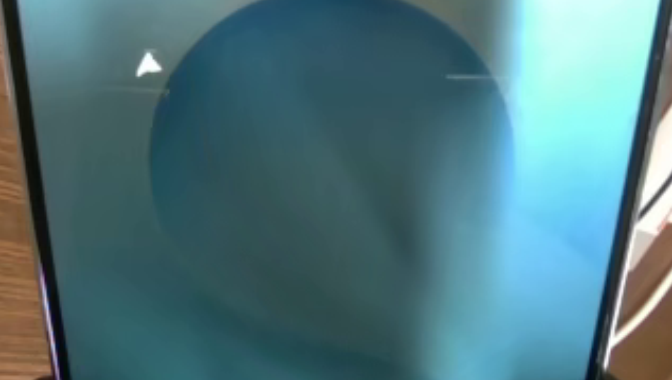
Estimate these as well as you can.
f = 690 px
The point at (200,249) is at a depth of 8.2 cm.
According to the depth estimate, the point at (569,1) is 7.2 cm from the camera.
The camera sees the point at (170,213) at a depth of 8.1 cm.
